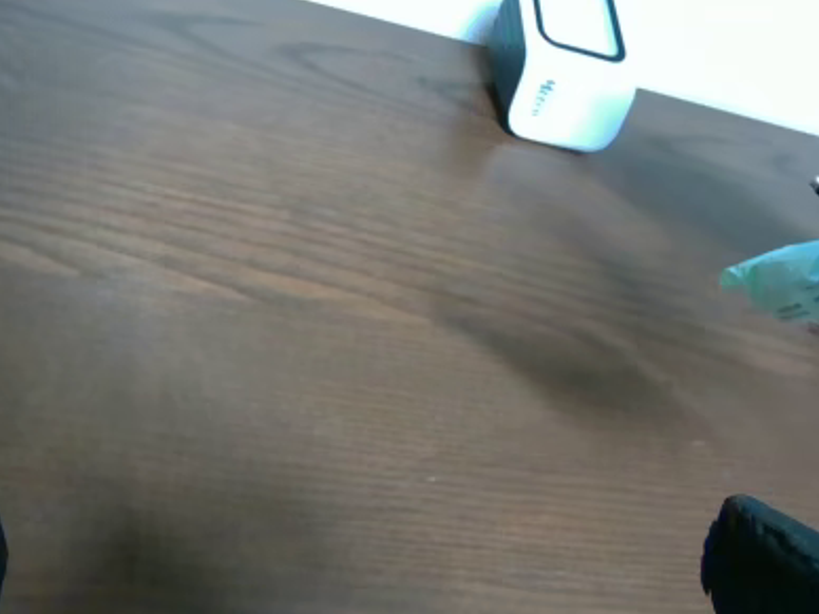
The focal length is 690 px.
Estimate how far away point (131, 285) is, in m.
0.291
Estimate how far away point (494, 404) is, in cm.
30.6
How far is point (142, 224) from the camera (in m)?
0.318
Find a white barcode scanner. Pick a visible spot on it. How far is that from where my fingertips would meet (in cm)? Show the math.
Where the fingertips would meet: pixel (365, 537), depth: about 9.5 cm
White barcode scanner: pixel (558, 43), depth: about 46.2 cm
Ahead = object depth - fingertip depth = 46.2 - 9.5 = 36.7 cm
Right of the fingertips: about 12.6 cm
Down from the fingertips: about -20.4 cm
Total distance = sqrt(ahead^2 + right^2 + down^2) = sqrt(36.7^2 + 12.6^2 + (-20.4)^2) = 43.8 cm
